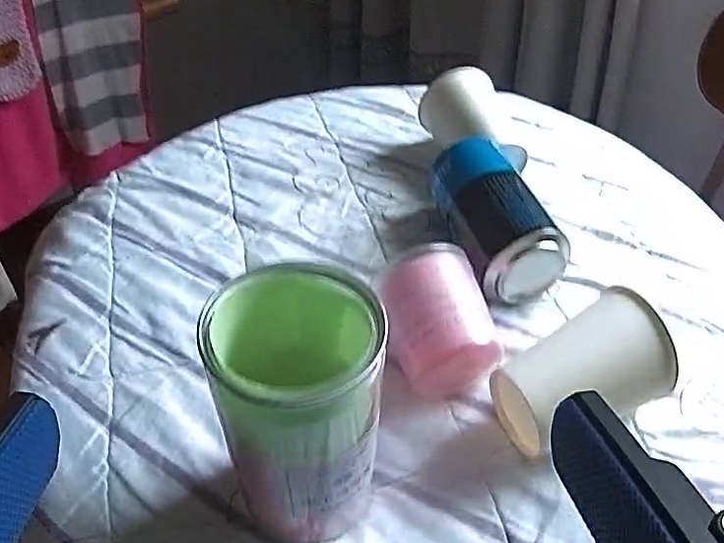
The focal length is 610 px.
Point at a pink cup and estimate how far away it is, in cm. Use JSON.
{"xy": [442, 328], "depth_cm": 30.7}
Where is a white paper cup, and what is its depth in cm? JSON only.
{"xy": [618, 350], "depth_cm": 26.9}
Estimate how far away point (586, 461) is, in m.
0.092
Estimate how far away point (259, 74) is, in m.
1.607
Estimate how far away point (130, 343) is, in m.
0.372
